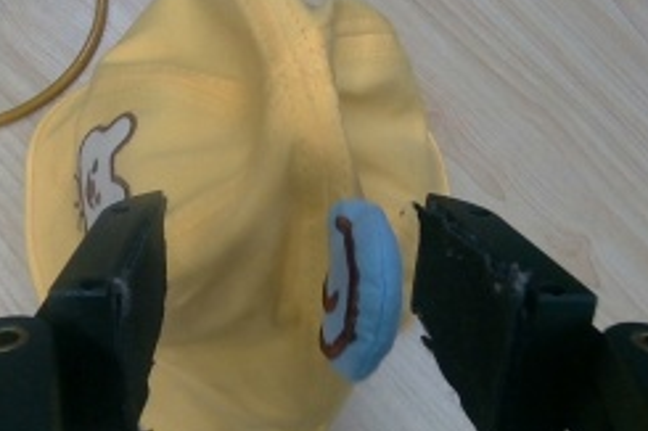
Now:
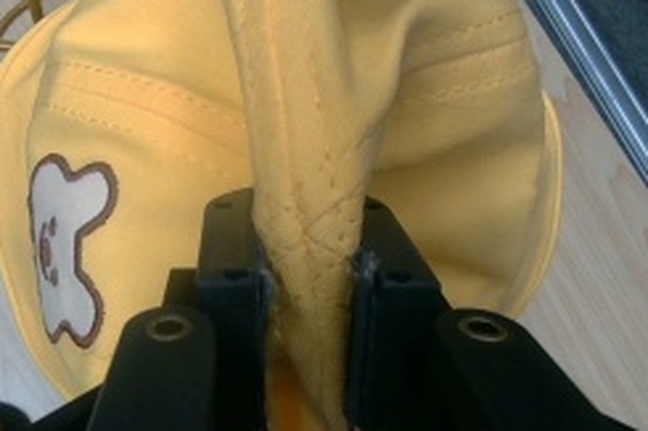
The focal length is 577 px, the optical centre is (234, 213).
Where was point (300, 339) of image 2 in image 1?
moved
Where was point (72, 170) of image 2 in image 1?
moved
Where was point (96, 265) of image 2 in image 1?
moved
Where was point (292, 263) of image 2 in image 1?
moved
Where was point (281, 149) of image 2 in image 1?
moved
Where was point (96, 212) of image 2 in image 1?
moved
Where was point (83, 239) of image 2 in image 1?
moved
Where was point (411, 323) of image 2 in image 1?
on the gripper
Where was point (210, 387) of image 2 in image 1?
on the gripper
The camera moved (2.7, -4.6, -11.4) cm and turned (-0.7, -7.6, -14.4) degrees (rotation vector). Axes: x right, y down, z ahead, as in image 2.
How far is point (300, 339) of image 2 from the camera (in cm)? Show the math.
Same point in image 1: it moved, so can't triangulate
Estimated depth ≈ 8.9 cm
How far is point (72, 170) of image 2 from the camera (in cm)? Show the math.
Same point in image 1: it moved, so can't triangulate
Estimated depth ≈ 12.7 cm
